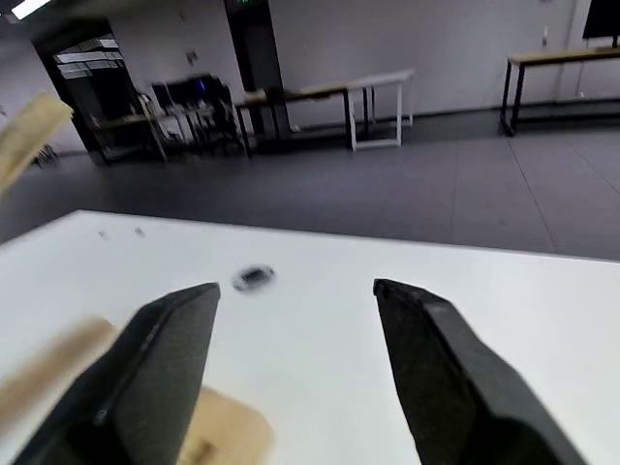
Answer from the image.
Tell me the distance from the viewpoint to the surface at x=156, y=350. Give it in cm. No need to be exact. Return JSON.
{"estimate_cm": 6}
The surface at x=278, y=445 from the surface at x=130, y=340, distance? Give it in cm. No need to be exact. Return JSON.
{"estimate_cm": 17}
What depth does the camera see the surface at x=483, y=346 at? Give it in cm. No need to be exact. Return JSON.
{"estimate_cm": 6}
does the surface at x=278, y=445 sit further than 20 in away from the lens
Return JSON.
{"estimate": false}
